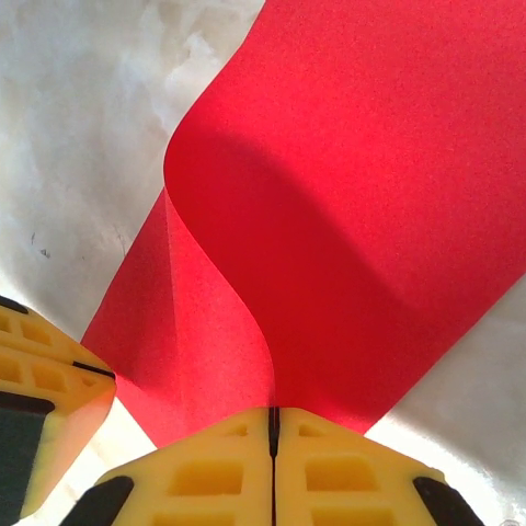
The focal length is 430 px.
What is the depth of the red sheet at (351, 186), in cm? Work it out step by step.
True size: about 9.6 cm
Edge pixels: (227, 65), (482, 313)
Apparent size = sqrt((482 - 227)^2 + (313 - 65)^2) = 356 px
Depth = focal length * true size / apparent size = 430 * 9.6 / 356 = 11.6 cm
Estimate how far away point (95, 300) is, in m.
0.162
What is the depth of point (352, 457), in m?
0.070
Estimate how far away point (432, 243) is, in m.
0.102
